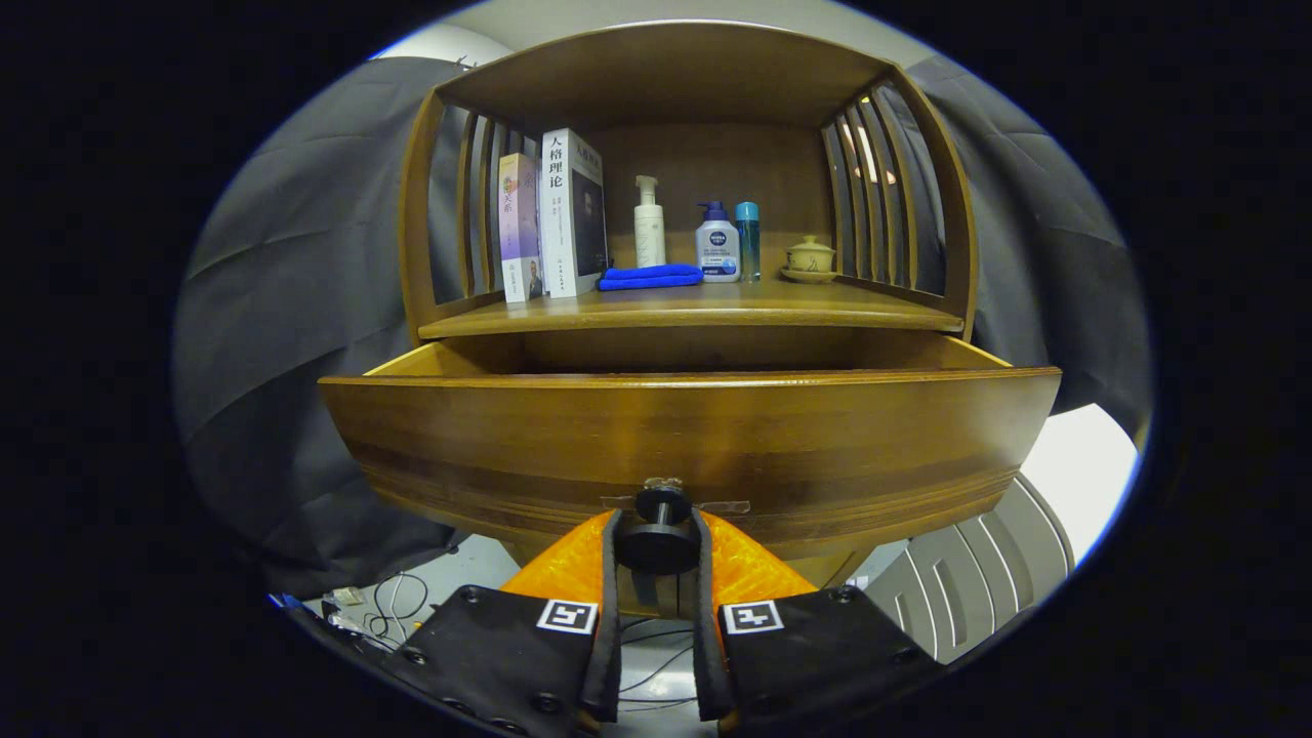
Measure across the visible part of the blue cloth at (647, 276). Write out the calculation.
Physical size ≈ 13.4 cm
Endpoints: (598, 280), (701, 273)
Size in the image = √((701 − 598)² + (280 − 273)²) = 103 px
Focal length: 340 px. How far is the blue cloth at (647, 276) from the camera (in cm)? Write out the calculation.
Depth = focal length × physical size ÷ size in the image = 340 × 13.4 ÷ 103 = 44.2 cm
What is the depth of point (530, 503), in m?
0.167
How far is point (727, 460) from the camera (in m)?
0.146
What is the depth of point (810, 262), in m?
0.425
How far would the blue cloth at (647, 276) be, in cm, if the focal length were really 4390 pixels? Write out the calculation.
Depth = focal length × physical size ÷ size in the image = 4390 × 13.4 ÷ 103 = 571.1 cm
